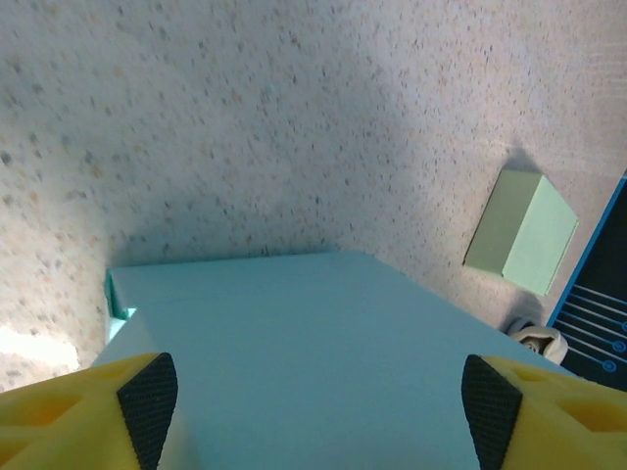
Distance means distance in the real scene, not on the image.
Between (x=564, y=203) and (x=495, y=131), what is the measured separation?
0.13 metres

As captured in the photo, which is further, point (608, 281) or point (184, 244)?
point (608, 281)

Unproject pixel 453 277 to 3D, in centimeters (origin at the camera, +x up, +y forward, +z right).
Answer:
(-4.4, 38.5, 14.1)

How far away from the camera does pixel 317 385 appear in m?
0.12

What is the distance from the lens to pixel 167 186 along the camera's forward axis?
0.598 ft

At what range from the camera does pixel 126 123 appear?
0.16 m

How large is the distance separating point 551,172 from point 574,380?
18.54 inches

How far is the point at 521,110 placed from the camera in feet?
1.23

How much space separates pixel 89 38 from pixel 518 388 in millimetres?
181

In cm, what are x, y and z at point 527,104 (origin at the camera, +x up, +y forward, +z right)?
(13.0, 37.8, 21.4)

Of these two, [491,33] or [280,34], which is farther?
[491,33]

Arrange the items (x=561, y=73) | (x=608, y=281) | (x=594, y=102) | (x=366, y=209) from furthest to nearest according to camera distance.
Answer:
(x=608, y=281)
(x=594, y=102)
(x=561, y=73)
(x=366, y=209)

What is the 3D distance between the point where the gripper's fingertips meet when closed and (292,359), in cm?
4.4

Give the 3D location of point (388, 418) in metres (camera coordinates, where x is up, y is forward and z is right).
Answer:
(-0.056, 0.116, 0.023)

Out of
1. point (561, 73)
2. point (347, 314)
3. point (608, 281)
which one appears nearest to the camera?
point (347, 314)

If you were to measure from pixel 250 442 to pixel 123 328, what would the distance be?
0.223 feet

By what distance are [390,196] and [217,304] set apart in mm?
169

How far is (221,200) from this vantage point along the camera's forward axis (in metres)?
0.20

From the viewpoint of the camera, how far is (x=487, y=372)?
82 mm

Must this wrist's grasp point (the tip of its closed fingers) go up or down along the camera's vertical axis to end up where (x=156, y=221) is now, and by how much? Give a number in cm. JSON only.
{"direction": "up", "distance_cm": 4.0}

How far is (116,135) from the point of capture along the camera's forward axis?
16.2cm

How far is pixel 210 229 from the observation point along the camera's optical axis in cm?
20.3

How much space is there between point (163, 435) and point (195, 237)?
122 millimetres

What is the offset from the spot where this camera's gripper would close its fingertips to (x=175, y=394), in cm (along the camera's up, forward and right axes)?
(-0.7, 0.4, -3.6)

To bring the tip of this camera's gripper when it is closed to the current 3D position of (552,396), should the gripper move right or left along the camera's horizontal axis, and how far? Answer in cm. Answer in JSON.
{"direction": "right", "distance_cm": 4.2}

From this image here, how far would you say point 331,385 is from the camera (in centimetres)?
12.6
